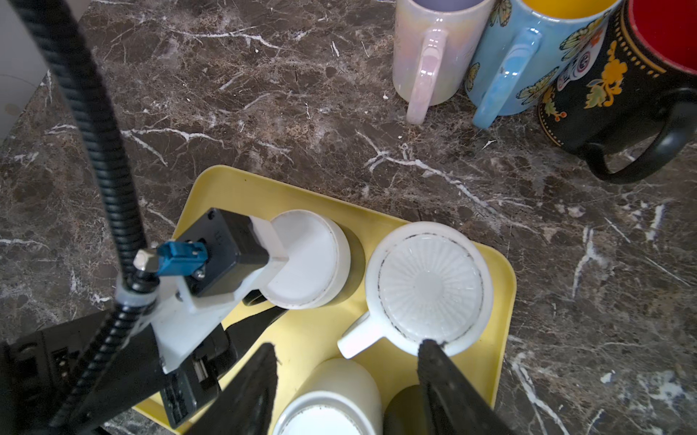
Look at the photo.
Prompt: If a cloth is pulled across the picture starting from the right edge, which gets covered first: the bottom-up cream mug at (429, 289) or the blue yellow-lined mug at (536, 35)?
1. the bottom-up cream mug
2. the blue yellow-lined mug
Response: 2

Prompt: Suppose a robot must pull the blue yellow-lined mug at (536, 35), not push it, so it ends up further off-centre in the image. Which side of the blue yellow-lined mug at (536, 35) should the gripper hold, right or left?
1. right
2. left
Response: 1

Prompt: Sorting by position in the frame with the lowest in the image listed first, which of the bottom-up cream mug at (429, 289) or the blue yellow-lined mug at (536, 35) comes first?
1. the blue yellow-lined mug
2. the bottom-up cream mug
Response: 2

